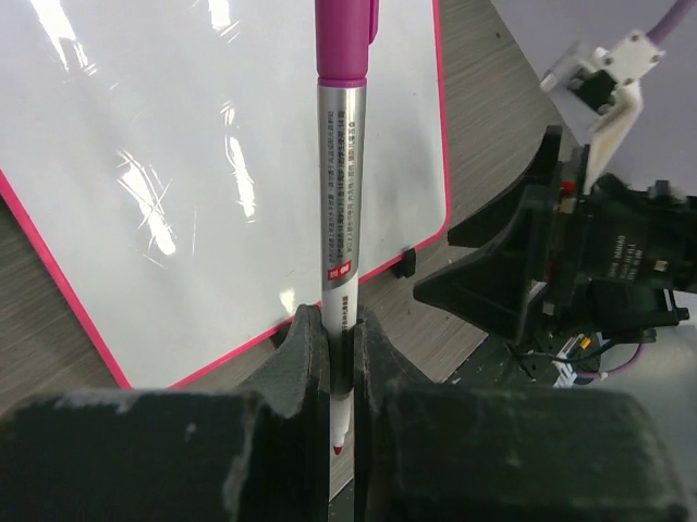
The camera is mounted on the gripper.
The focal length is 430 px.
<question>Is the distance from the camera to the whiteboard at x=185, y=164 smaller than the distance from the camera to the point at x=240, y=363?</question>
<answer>yes</answer>
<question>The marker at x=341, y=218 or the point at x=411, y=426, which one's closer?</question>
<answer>the point at x=411, y=426</answer>
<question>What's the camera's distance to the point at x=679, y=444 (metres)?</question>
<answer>~0.607 m</answer>
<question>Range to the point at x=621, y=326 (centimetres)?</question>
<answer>~44.0 cm</answer>
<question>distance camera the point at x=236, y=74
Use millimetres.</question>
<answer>~284 mm</answer>
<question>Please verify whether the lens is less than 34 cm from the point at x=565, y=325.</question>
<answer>no</answer>
